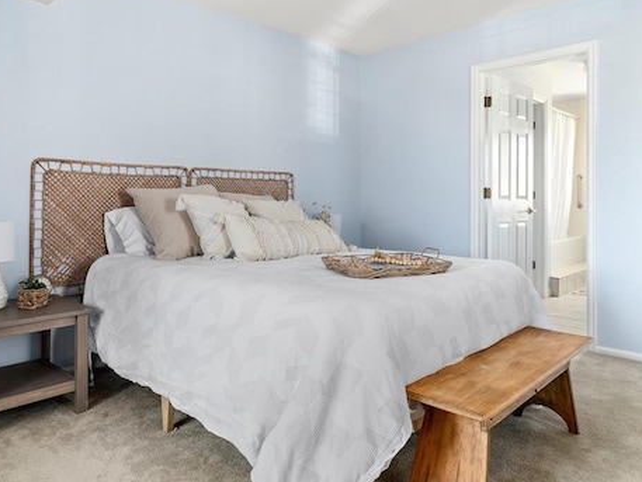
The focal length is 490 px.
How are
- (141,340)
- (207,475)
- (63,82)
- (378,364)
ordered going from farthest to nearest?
(63,82)
(141,340)
(207,475)
(378,364)

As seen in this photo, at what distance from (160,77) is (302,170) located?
134 cm

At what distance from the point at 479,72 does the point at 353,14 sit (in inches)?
42.9

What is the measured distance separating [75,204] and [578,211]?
6.79 metres

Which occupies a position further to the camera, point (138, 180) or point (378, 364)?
point (138, 180)

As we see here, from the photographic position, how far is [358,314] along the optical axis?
5.17 ft

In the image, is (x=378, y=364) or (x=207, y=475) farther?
(x=207, y=475)

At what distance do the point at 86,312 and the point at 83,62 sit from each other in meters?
1.51

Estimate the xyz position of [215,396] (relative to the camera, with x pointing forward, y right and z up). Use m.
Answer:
(1.82, -0.37, -0.55)

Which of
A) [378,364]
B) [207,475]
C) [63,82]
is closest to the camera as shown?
[378,364]

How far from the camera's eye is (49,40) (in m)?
2.88

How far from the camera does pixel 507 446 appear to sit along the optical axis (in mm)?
1996

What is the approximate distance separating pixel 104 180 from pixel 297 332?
2.04m

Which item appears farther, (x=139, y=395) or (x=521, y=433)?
(x=139, y=395)

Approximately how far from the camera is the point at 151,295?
7.66ft

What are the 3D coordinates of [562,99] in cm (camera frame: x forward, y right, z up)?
(685, 355, 208)

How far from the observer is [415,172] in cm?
428

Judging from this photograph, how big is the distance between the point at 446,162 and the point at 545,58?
1109 mm

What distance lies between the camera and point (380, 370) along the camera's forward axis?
4.92 feet

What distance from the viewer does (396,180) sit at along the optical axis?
4.41 m

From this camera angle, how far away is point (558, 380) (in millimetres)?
2091

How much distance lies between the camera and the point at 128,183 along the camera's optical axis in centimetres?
319

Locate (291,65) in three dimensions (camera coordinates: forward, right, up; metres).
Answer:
(4.05, -0.24, 1.45)
